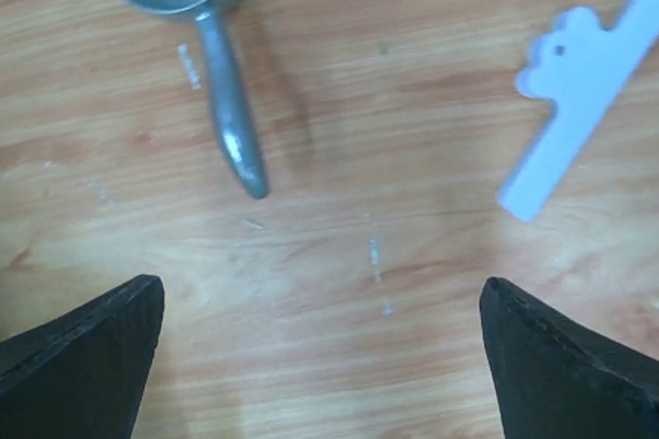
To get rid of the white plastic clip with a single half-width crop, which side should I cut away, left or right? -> right
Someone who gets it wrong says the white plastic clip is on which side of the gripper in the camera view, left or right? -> left
